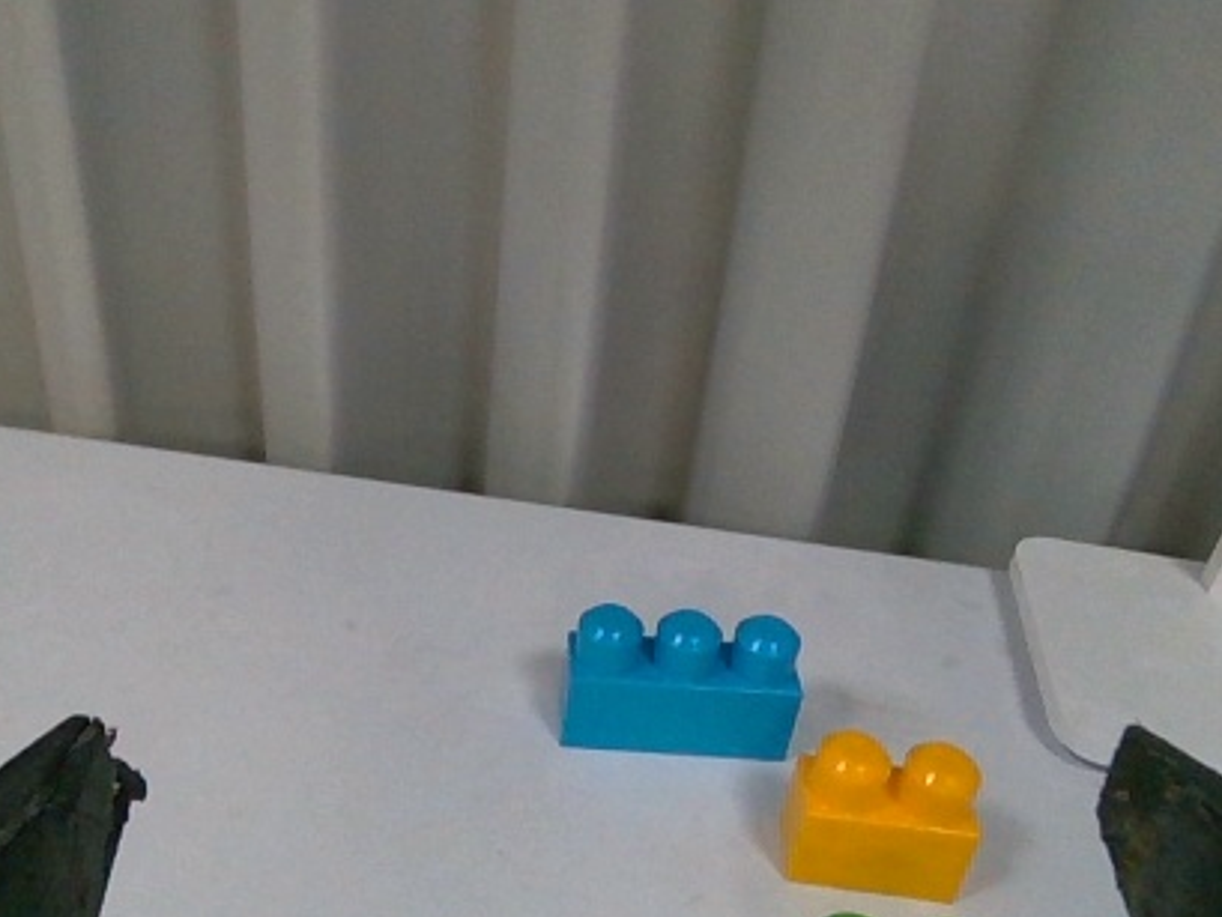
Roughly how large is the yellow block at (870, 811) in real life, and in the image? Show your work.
Real size ≈ 6.8 cm
Opposite edges: (786, 800), (978, 826)
Apparent size = √((978 - 786)² + (826 - 800)²) = 194 px
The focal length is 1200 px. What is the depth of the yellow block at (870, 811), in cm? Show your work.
Distance from the camera = focal length · real size / apparent size = 1200 · 6.8 / 194 = 42.1 cm
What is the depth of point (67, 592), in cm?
58.6
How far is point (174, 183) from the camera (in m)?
0.675
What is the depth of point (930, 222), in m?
0.627
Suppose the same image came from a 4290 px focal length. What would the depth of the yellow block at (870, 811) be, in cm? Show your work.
Distance from the camera = focal length · real size / apparent size = 4290 · 6.8 / 194 = 150.4 cm
